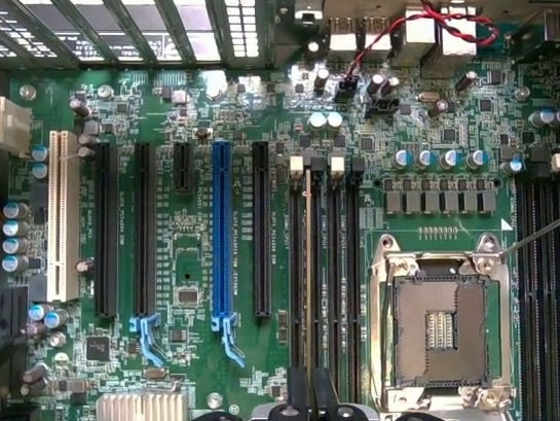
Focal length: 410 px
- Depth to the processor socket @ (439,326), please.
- 215 millimeters
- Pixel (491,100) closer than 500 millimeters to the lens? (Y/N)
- Y
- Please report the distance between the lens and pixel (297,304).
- 214 millimeters
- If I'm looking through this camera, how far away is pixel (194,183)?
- 220 millimeters
